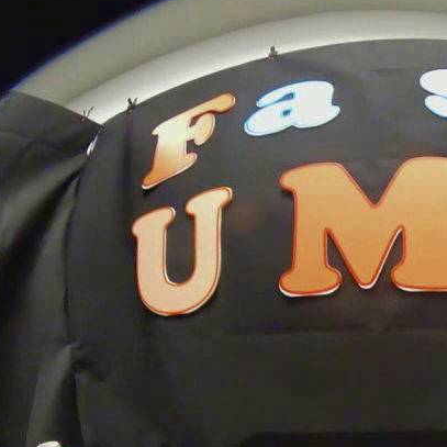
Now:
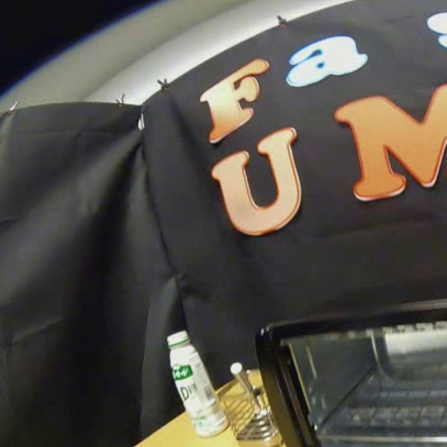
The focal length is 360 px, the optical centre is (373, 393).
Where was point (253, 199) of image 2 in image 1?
[166, 270]
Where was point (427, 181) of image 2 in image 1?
[366, 282]
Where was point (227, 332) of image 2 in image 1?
[120, 421]
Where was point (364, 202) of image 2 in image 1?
[288, 298]
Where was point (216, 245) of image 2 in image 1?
[121, 317]
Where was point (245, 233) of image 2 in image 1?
[151, 310]
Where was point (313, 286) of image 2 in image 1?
[214, 387]
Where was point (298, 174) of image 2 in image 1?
[221, 248]
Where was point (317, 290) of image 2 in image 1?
[218, 393]
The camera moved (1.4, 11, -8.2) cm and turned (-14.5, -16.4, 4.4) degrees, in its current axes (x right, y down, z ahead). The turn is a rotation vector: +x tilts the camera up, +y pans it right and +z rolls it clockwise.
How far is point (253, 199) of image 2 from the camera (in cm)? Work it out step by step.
Match in image 1: (166, 270)
Lens distortion: too large to triangulate
Depth ~ 69.5 cm
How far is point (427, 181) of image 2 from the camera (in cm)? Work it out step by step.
Match in image 1: (366, 282)
Lens distortion: too large to triangulate
Depth ~ 56.4 cm
